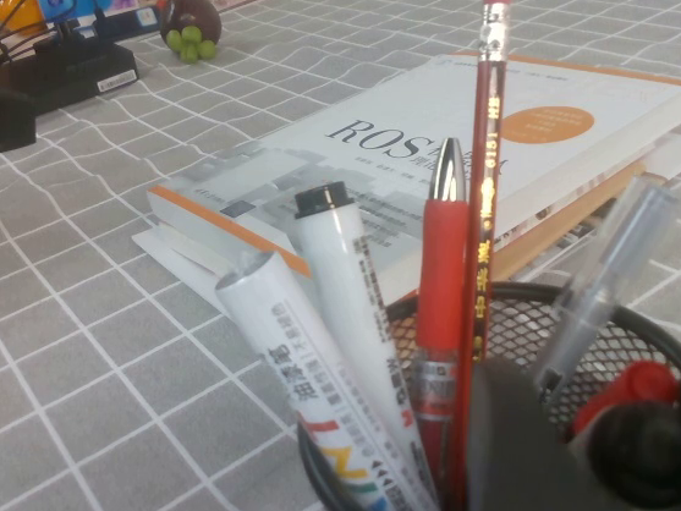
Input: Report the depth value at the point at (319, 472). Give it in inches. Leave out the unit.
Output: 6.0
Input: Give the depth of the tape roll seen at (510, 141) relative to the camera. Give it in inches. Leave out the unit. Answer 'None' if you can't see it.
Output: None
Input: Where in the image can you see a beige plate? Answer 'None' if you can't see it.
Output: None
